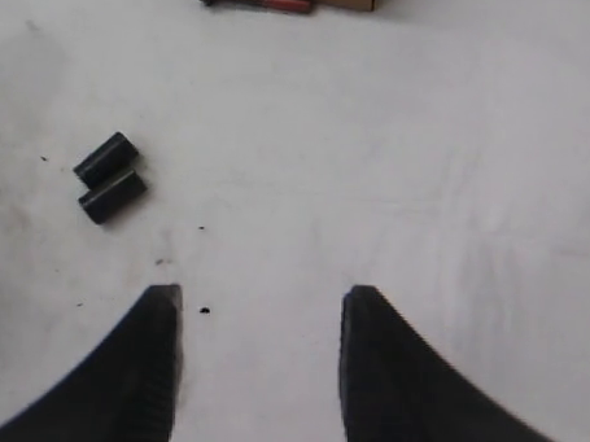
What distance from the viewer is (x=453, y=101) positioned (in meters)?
0.35

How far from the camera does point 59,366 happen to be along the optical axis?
1.056 ft

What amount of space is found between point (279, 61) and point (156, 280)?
14.7cm

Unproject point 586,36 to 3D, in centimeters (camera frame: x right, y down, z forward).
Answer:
(16.3, -10.3, 35.7)

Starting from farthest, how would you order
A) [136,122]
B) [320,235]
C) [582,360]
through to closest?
[136,122], [320,235], [582,360]

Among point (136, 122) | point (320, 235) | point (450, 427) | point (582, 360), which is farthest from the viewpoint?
point (136, 122)

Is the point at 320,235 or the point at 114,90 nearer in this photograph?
the point at 320,235

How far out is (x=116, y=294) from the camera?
332 mm

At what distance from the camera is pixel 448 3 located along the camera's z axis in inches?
14.77

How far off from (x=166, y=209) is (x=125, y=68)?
4.01 inches

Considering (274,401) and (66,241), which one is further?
(66,241)

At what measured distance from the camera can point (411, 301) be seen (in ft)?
1.03

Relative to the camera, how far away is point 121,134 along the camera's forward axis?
348mm

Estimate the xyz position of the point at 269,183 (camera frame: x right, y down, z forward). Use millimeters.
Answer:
(-14, -20, 345)

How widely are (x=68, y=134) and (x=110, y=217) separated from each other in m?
0.06

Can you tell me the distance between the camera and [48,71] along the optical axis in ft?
1.27

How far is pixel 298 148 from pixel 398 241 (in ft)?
0.25

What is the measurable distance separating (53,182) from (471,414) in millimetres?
325

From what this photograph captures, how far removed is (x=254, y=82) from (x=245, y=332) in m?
0.15

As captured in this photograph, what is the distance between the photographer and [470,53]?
36.1cm

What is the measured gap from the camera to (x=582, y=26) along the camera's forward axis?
0.36m

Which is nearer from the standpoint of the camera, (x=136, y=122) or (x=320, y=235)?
(x=320, y=235)

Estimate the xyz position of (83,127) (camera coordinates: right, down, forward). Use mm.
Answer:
(-126, -55, 370)
